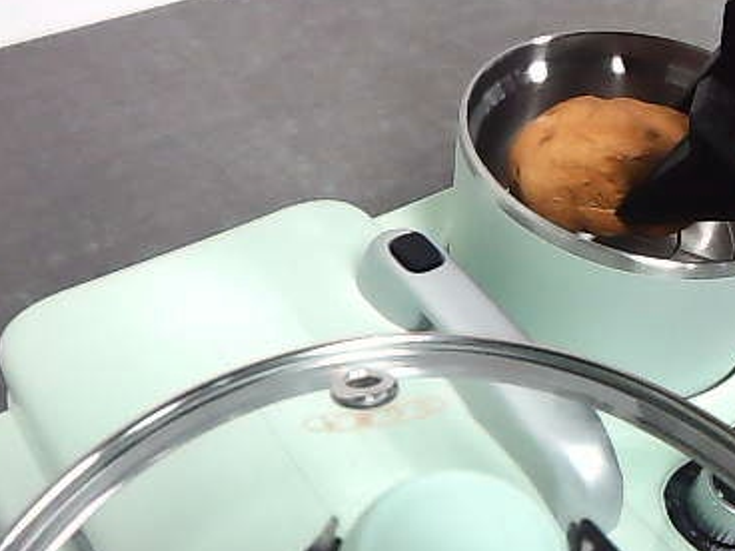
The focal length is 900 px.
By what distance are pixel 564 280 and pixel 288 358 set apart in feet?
0.601

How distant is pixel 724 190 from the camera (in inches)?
14.29

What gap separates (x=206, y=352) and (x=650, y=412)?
0.214 metres

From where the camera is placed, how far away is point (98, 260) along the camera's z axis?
51.0 centimetres

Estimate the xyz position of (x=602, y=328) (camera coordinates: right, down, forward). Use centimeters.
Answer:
(9.1, 2.0, 34.7)

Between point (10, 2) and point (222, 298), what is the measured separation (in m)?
0.364

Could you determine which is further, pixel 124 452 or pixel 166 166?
pixel 166 166

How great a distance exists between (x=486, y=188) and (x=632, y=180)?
2.88 inches

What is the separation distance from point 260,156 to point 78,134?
111mm

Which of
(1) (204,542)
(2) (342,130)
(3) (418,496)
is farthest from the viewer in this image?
(2) (342,130)

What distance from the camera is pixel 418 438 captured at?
329 millimetres

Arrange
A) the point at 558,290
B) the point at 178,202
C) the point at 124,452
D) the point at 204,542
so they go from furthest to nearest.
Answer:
the point at 178,202
the point at 558,290
the point at 204,542
the point at 124,452

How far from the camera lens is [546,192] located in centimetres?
38.2

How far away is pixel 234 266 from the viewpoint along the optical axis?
1.277 feet

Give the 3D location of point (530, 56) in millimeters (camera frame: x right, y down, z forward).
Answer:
(72, -97, 404)

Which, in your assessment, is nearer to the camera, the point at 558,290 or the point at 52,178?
the point at 558,290

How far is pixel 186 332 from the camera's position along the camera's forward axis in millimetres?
363

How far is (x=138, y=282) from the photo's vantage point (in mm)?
381

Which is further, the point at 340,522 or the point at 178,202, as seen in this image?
the point at 178,202

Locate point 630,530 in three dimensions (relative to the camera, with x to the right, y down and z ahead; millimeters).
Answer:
(90, 87, 300)

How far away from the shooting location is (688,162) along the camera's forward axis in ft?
1.190

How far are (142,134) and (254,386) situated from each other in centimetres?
44.0

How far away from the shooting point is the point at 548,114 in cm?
41.1
